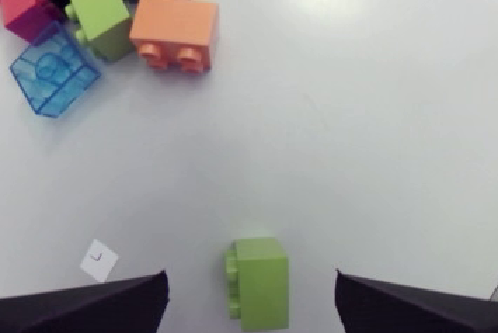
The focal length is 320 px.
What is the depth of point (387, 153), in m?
0.149
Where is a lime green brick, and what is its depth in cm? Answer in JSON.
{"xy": [264, 291], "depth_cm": 11.8}
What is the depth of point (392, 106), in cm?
14.6
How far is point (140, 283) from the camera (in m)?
0.089
